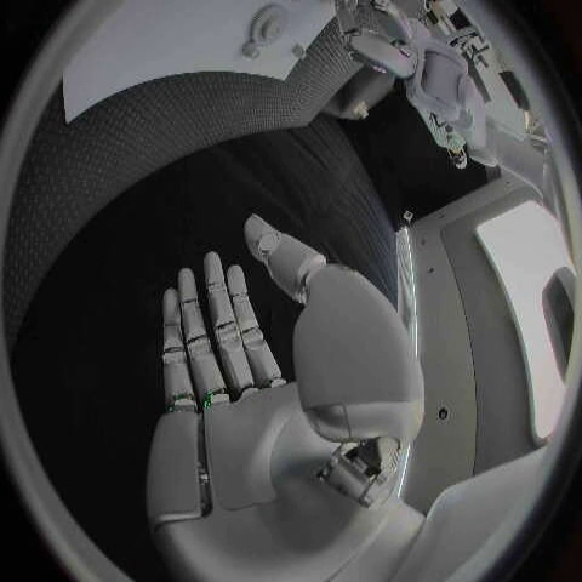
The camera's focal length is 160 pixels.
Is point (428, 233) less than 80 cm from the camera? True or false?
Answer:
false
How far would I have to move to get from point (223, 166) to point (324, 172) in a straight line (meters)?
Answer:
Around 0.80 m.
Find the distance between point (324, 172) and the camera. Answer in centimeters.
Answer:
Its depth is about 109 cm.
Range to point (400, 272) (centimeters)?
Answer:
184 cm, roughly.
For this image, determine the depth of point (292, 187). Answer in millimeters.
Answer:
About 849 mm from the camera.
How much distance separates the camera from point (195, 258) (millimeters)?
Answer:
Estimated at 499 mm.
